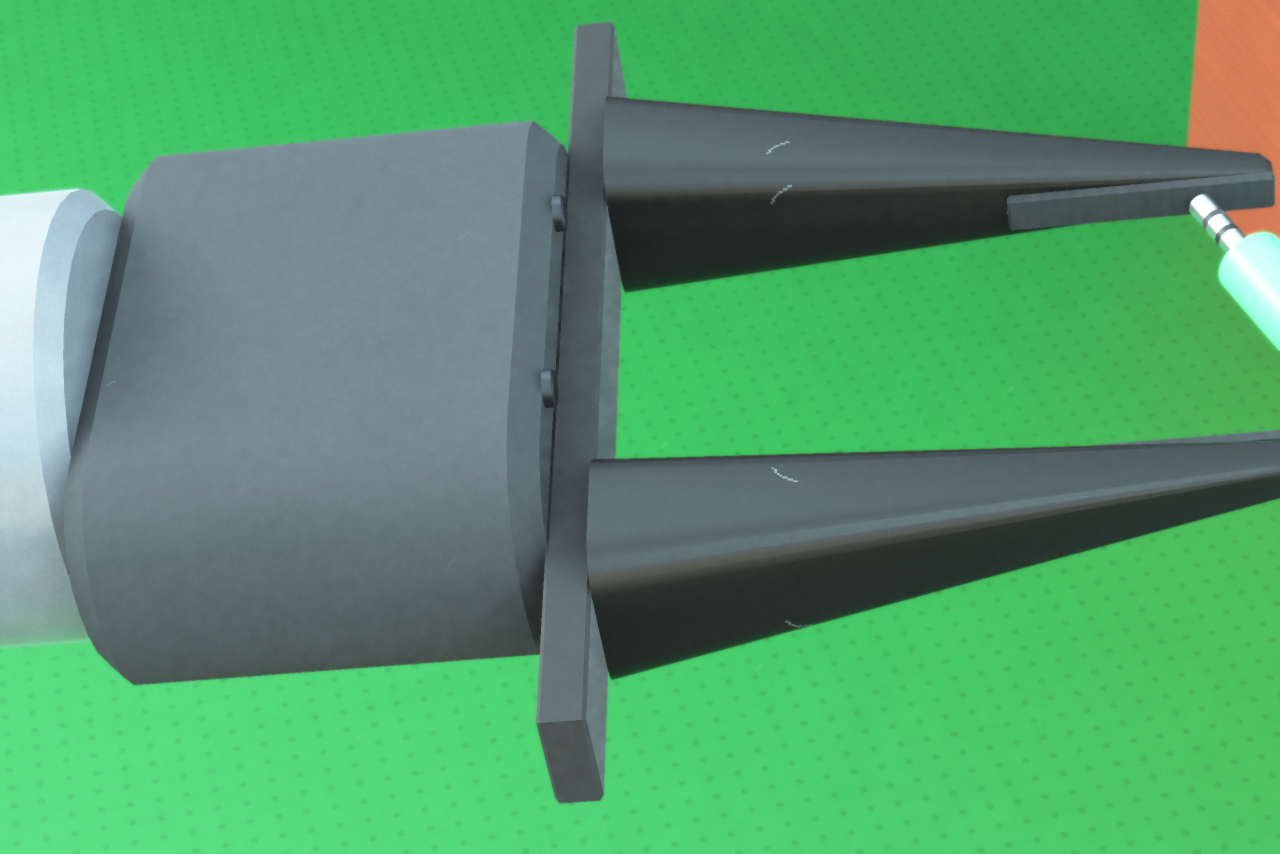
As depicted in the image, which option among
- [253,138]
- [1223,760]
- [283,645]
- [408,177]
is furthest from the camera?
[253,138]

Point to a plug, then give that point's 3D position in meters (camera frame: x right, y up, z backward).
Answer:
[1245, 265], at (0.080, 0.021, -0.397)

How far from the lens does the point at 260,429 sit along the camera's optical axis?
379 mm

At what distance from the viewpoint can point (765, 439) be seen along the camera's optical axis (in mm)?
2168

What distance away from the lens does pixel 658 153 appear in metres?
0.42

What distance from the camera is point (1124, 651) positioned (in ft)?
6.42

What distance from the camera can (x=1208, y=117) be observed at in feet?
7.89

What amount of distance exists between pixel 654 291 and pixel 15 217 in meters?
1.94

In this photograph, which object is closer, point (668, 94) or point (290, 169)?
point (290, 169)

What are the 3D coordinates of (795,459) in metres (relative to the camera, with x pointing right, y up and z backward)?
(0.019, -0.004, -0.375)

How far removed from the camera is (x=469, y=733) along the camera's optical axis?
190.9 cm

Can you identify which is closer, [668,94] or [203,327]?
[203,327]

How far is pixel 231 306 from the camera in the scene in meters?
0.40

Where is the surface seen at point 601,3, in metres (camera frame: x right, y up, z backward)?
(-0.035, 0.387, -2.751)

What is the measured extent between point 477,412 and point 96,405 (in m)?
0.05

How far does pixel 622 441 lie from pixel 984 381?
10.82 inches

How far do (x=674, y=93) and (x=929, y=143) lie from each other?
220.0cm

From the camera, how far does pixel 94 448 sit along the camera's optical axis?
380 mm
